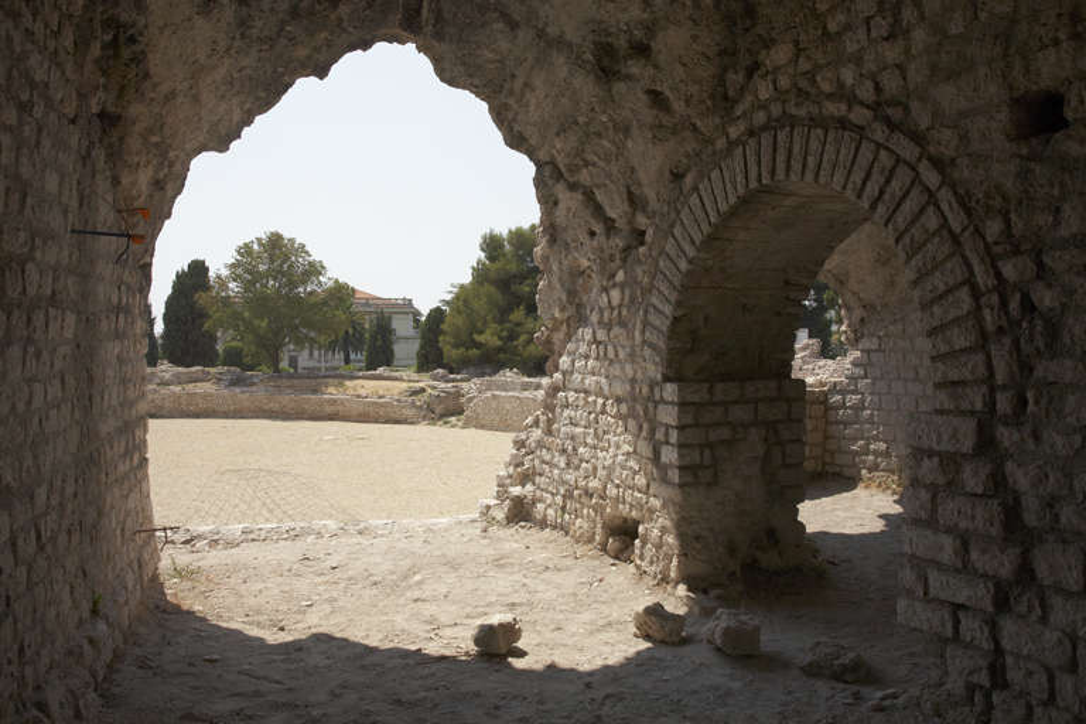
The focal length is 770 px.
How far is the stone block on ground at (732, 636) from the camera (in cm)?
487.1
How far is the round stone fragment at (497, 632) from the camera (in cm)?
503.9
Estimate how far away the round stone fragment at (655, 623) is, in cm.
527.3
